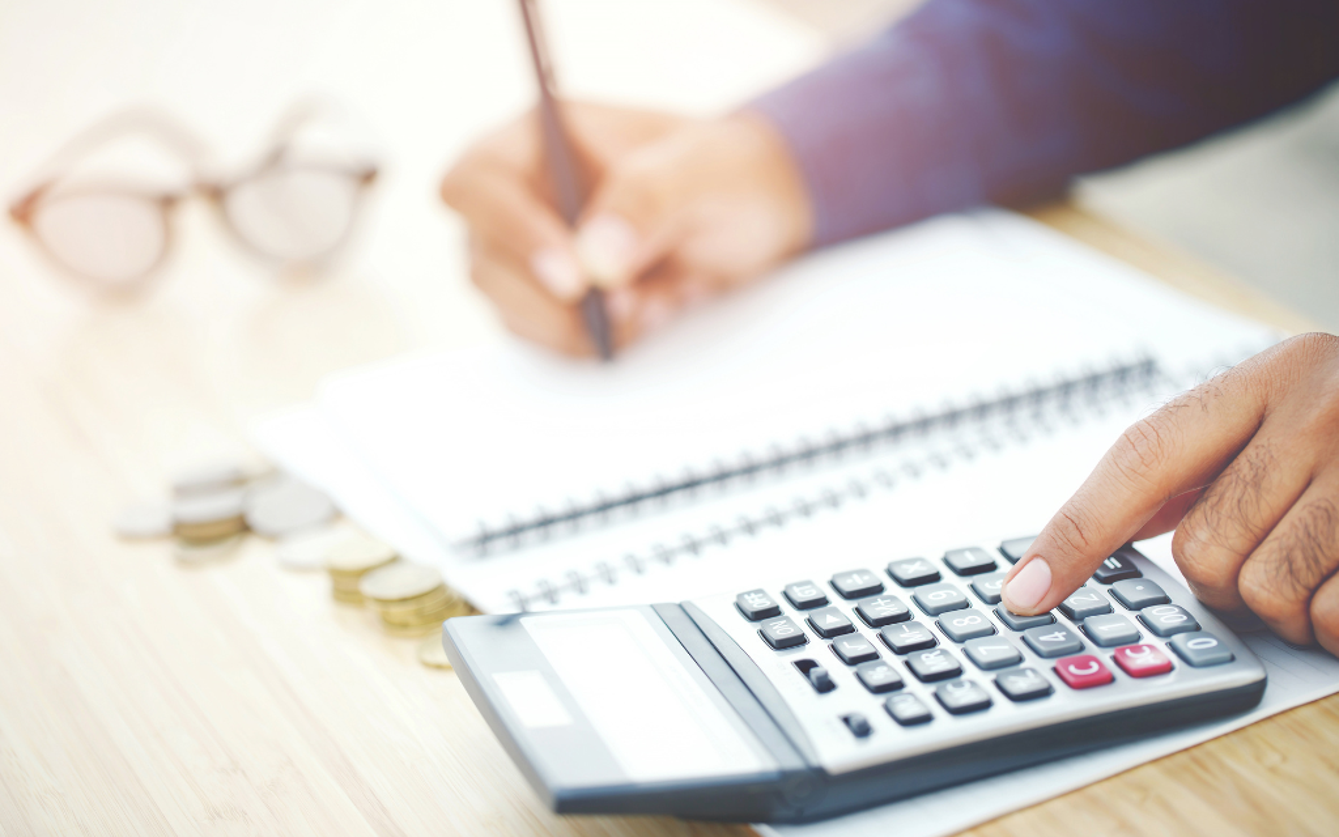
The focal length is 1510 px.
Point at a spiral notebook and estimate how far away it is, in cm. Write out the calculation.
Pixel: (772, 420)
Opposite edges: (289, 467), (1270, 331)
Apparent size = sqrt((1270 - 289)**2 + (467 - 331)**2) = 990 px
True size ~ 28.5 cm
Distance = focal length * true size / apparent size = 1510 * 28.5 / 990 = 43.5 cm
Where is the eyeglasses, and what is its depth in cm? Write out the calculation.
Pixel: (141, 215)
Opposite edges: (9, 215), (374, 179)
Apparent size = sqrt((374 - 9)**2 + (215 - 179)**2) = 367 px
True size ~ 13.8 cm
Distance = focal length * true size / apparent size = 1510 * 13.8 / 367 = 56.8 cm
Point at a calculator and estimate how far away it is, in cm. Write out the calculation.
Pixel: (845, 685)
Opposite edges: (484, 713), (1246, 653)
Apparent size = sqrt((1246 - 484)**2 + (713 - 653)**2) = 764 px
True size ~ 16.3 cm
Distance = focal length * true size / apparent size = 1510 * 16.3 / 764 = 32.2 cm
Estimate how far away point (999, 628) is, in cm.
33.7
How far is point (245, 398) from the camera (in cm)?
49.5
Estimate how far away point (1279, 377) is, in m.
0.34
